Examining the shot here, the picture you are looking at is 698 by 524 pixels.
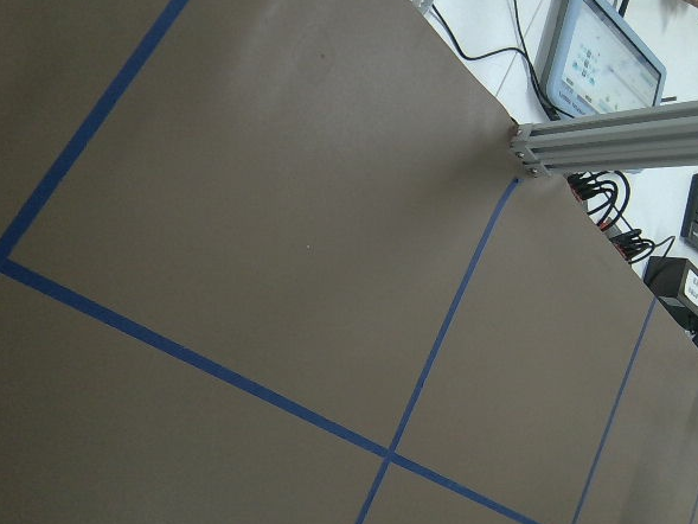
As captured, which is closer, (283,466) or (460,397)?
(283,466)

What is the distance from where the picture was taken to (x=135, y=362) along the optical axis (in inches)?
16.60

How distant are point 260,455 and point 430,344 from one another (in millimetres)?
216

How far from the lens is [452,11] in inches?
28.17

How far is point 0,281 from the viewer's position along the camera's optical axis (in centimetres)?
36.8

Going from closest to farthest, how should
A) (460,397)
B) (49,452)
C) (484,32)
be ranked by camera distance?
(49,452)
(460,397)
(484,32)

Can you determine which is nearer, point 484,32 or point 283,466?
point 283,466

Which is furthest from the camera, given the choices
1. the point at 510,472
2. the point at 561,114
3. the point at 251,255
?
the point at 561,114

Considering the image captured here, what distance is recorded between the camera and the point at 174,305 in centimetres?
43.5

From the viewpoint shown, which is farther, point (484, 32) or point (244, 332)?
point (484, 32)

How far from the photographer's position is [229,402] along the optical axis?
0.468 m

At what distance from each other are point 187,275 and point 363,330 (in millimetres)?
185

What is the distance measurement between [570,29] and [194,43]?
25.02 inches

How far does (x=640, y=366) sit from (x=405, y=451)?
485 millimetres

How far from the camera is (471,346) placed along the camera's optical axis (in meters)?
0.635

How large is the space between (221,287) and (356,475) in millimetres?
244

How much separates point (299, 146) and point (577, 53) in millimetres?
579

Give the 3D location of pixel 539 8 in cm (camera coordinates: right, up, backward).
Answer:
(28.5, 37.9, -81.6)

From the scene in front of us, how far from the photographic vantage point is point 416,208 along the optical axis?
571mm

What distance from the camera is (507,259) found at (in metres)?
0.659

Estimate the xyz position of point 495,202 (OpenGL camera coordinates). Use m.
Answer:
(0.172, 0.070, -0.640)

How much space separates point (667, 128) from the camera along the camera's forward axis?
50.3 cm

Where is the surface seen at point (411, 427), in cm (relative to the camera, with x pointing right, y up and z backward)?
(6.7, -17.8, -59.2)
